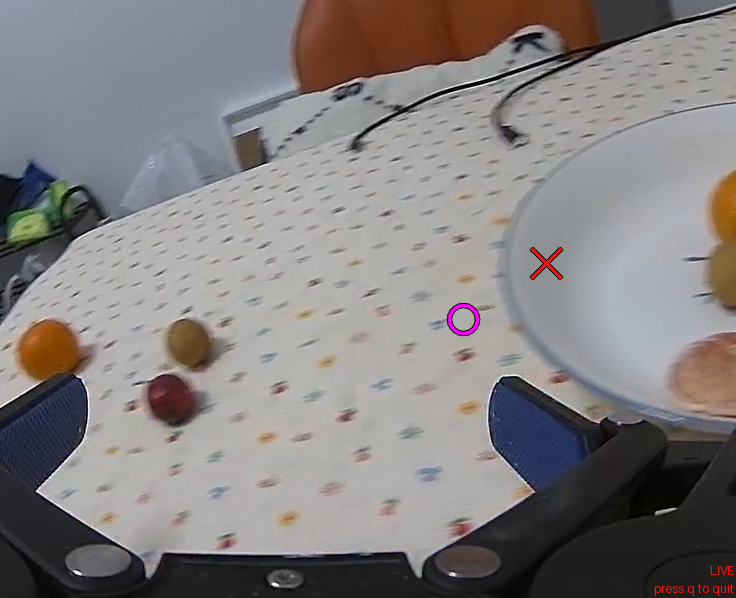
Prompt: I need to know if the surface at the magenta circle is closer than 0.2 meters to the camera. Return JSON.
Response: {"value": false}

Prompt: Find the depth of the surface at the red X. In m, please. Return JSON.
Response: {"value_m": 0.254}

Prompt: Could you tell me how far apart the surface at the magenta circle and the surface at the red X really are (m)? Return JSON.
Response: {"value_m": 0.051}

